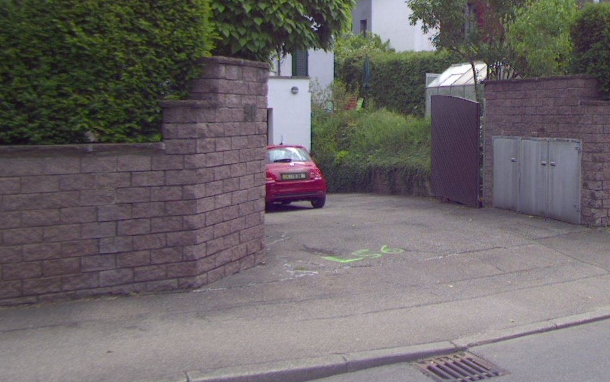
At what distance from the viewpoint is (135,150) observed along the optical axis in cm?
519

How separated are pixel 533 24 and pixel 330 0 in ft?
11.9

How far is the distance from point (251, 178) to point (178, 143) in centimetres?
106

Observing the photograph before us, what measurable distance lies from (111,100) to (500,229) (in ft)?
15.2

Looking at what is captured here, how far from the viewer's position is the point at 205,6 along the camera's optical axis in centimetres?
574

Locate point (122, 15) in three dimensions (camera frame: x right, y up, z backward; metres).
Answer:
(-1.54, 1.46, -5.31)

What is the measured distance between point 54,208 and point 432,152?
8.47 meters

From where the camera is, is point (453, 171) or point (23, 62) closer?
point (23, 62)

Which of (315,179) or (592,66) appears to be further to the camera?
(315,179)

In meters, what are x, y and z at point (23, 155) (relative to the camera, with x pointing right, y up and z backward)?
(-2.12, 0.29, -4.99)

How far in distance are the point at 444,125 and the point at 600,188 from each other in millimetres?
3975

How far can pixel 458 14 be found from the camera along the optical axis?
13815 millimetres

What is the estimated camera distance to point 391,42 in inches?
1019

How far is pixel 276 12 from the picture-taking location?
714 centimetres

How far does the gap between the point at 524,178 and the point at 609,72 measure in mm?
2135

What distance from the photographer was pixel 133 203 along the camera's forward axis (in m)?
5.25

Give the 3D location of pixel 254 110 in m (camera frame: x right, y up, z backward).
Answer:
(-0.49, 0.79, -6.14)

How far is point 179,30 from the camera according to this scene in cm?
553

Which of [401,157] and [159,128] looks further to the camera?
[401,157]

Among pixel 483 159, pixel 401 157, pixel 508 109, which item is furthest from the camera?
pixel 401 157

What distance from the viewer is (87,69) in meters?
5.27

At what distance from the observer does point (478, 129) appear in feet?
39.3

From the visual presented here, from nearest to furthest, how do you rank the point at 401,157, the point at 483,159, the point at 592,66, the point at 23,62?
the point at 23,62
the point at 592,66
the point at 483,159
the point at 401,157
